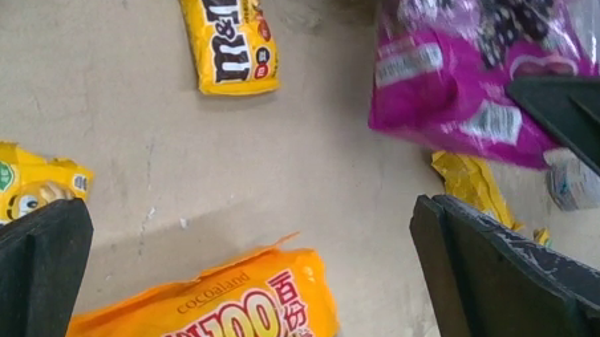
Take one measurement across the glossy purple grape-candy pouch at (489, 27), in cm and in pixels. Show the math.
True size ≈ 13.9 cm
Edges: (379, 13), (595, 41)
Size in pixels = √((595 − 379)² + (41 − 13)²) = 218 px
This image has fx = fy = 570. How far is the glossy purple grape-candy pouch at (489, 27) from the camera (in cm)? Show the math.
Depth = focal length × true size ÷ size in pixels = 570 × 13.9 ÷ 218 = 36.3 cm
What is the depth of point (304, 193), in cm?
39.6
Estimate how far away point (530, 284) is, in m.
0.09
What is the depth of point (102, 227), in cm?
29.7
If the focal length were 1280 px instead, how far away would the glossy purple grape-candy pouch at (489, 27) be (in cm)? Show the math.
Depth = focal length × true size ÷ size in pixels = 1280 × 13.9 ÷ 218 = 81.6 cm
